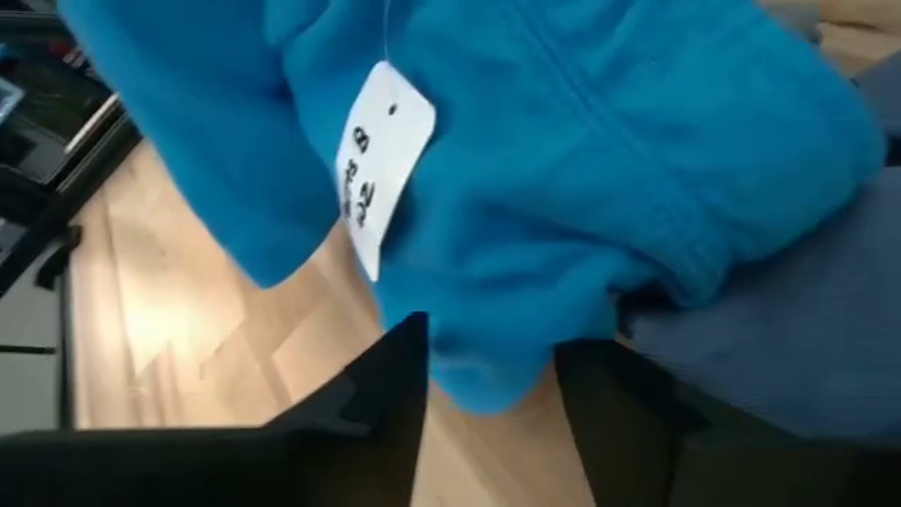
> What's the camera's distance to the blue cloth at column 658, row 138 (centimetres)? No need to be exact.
It's 7cm away.
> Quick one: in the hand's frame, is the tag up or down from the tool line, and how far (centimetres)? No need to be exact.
Offset is 5cm up.
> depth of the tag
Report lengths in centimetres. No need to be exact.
I'd say 10cm.
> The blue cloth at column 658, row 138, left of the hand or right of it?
Right!
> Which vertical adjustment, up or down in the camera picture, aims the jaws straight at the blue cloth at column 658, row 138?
Should be up.
